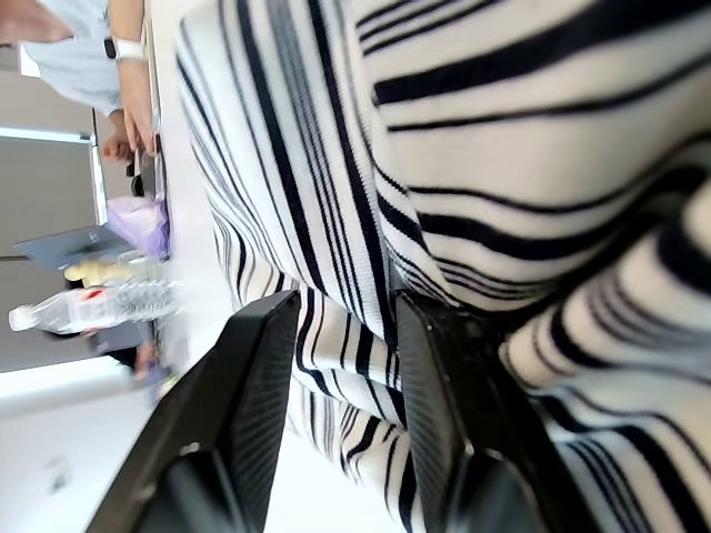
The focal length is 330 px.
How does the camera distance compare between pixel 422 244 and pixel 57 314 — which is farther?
pixel 57 314

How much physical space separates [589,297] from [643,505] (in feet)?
0.142

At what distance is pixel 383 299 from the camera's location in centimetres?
9.6

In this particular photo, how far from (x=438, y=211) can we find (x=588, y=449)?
5.6 centimetres

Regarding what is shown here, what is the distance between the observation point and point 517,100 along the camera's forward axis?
0.173ft

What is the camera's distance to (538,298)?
0.209ft

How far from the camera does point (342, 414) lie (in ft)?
0.407

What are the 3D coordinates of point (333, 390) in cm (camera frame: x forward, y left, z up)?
(12.2, 0.9, -3.8)

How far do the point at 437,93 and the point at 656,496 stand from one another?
84 mm

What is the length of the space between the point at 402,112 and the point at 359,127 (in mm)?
21

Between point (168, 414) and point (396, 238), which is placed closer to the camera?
point (168, 414)

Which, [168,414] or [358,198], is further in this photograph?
[358,198]

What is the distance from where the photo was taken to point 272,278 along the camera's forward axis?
134 millimetres

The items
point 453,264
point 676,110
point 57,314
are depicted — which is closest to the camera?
point 676,110

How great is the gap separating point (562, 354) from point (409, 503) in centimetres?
6.5

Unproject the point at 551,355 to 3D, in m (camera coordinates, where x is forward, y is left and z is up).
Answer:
(0.062, -0.035, -0.013)

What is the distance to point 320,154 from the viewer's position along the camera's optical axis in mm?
94

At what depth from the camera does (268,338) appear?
72mm

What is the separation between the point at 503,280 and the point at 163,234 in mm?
710

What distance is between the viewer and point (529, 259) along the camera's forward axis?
60 mm

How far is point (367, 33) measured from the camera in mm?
66

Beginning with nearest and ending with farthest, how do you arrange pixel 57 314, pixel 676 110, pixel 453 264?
1. pixel 676 110
2. pixel 453 264
3. pixel 57 314

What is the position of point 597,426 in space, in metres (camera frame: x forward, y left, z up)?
(0.064, -0.045, -0.027)
